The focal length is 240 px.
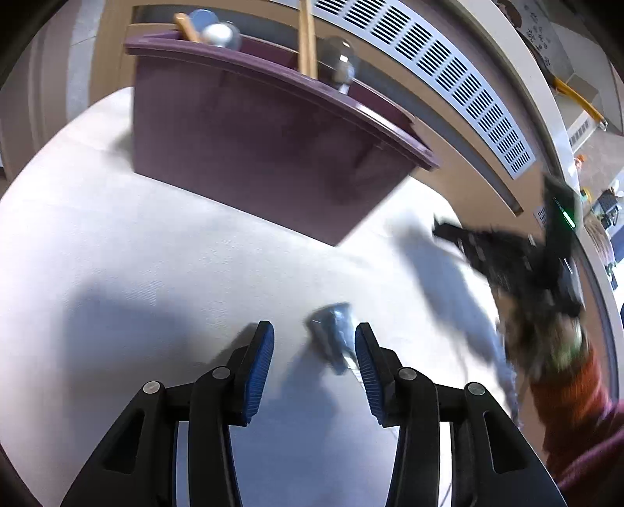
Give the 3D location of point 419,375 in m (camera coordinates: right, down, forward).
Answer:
(0.038, 0.040, 0.074)

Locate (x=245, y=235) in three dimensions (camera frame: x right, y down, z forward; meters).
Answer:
(-0.045, -0.018, 0.152)

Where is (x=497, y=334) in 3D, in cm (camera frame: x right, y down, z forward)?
(26.9, 10.4, 26.4)

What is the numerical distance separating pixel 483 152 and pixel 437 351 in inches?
14.33

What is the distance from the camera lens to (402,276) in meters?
0.211

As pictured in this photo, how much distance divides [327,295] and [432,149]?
1.069 feet

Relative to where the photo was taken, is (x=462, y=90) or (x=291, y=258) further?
(x=462, y=90)

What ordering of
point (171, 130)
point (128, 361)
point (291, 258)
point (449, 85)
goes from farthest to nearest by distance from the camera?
point (449, 85) > point (291, 258) > point (171, 130) > point (128, 361)

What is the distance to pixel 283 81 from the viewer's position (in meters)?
0.083

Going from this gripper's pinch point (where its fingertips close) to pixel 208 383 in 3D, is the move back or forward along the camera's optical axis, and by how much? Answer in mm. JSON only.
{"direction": "back", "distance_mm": 62}

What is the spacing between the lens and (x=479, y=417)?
0.049 metres

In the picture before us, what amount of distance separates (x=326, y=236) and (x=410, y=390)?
12.9 cm

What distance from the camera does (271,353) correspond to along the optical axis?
112 mm

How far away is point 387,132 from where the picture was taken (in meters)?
0.097

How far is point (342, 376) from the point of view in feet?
0.436

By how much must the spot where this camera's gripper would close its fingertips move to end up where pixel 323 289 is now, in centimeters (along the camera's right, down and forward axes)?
(0.7, -1.7, 3.0)

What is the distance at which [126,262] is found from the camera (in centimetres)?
10.4

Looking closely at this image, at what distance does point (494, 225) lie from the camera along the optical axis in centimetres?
48.5

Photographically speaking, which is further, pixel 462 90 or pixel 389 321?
pixel 462 90

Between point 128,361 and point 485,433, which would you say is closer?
point 485,433

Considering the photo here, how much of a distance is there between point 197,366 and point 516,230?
0.767 metres

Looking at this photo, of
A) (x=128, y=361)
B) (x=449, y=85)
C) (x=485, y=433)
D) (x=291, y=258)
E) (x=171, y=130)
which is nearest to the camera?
(x=485, y=433)

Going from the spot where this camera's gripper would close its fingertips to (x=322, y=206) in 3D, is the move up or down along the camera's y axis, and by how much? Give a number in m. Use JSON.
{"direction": "up", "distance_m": 0.072}

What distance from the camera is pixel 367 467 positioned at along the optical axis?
10.5cm

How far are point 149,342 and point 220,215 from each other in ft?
0.307

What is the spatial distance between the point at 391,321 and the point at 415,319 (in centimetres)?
3.2

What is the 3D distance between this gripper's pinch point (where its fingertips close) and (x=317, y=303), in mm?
24
